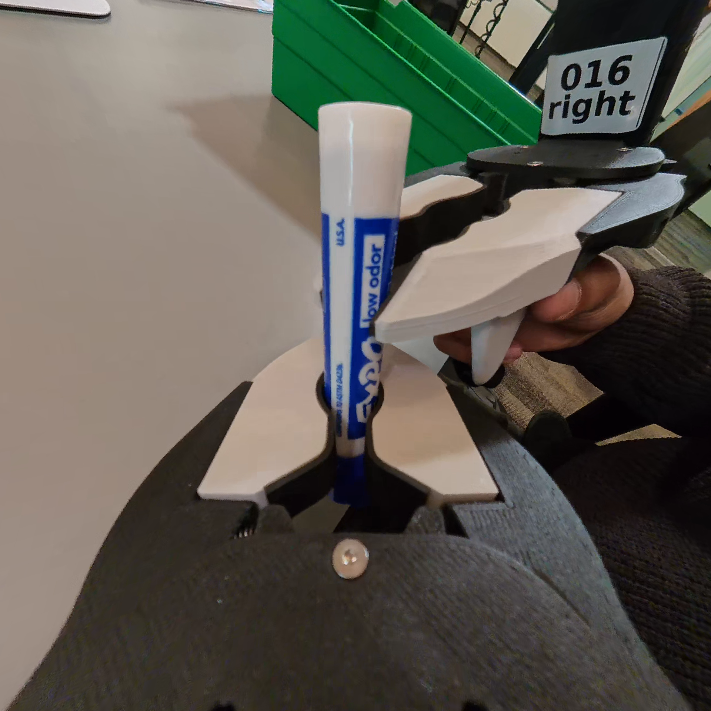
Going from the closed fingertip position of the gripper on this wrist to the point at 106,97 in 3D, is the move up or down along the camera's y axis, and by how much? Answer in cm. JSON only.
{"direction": "up", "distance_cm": 20.3}

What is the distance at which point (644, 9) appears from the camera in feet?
0.336

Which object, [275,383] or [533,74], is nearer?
[275,383]

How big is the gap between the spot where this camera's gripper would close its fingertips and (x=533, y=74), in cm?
178.9

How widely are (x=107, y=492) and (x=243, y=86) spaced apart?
0.414 meters

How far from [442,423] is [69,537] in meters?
0.154

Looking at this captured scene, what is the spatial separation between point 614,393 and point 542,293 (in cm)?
24.7

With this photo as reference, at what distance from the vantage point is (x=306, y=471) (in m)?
0.068

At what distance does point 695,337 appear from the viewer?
201 mm

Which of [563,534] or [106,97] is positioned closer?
[563,534]

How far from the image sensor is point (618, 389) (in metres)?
0.243

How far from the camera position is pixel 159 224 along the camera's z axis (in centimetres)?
20.6

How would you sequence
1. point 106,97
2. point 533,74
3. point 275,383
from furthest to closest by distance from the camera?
point 533,74
point 106,97
point 275,383

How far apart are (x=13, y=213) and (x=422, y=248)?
0.768 ft

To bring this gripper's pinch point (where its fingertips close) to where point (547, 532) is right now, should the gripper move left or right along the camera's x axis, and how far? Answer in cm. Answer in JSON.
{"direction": "right", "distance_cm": 3.8}

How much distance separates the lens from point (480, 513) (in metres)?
0.061

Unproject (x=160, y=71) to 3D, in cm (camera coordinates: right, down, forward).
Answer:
(-18.9, -27.4, 28.8)

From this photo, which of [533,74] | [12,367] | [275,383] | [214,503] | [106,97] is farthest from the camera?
[533,74]

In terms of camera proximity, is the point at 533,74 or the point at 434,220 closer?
the point at 434,220

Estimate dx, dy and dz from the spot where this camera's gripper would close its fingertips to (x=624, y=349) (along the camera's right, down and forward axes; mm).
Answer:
(194, 4, 68)

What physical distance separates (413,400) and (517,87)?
1.843 meters

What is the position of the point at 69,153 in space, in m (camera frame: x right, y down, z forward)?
(-0.197, -0.139, 0.205)

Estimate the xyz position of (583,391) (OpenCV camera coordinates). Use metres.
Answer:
(1.170, 0.188, 1.533)

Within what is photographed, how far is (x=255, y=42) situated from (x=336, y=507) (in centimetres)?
56.5

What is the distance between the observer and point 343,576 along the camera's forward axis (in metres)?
0.051

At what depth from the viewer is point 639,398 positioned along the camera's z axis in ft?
0.784

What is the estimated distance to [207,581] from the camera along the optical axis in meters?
0.047
